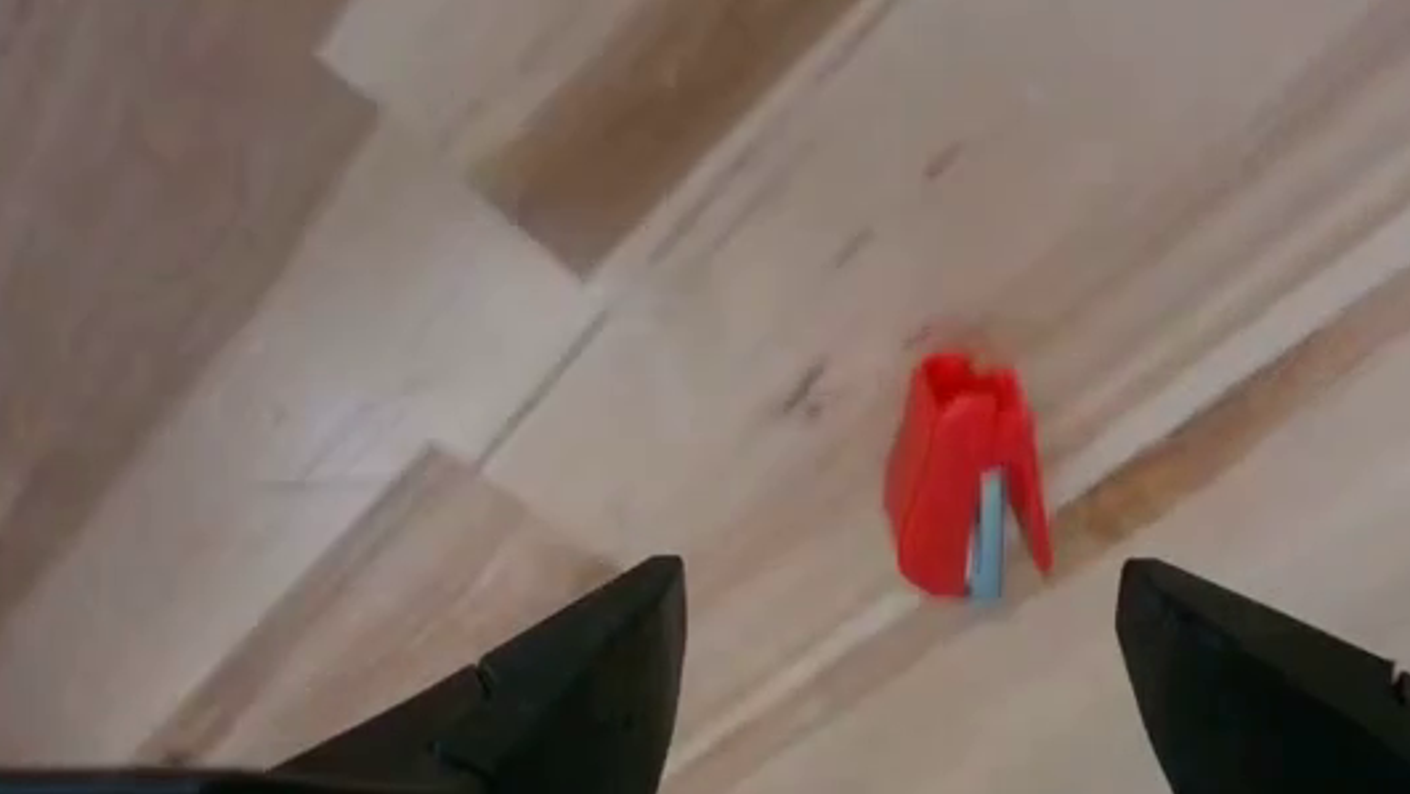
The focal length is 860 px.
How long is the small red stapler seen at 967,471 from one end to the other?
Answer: Around 43 mm long.
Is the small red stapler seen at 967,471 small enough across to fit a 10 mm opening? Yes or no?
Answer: No.
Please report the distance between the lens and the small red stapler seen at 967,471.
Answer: 133 mm.
